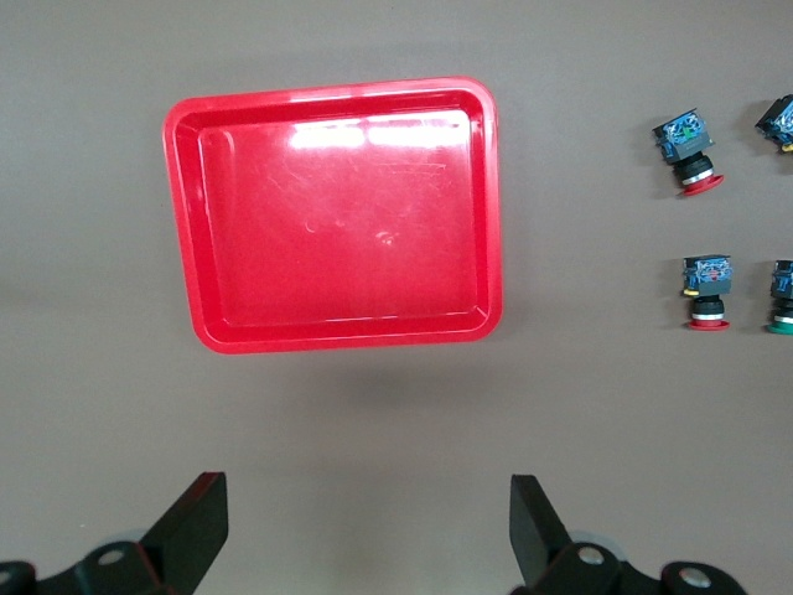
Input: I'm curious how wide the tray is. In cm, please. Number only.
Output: 33.4
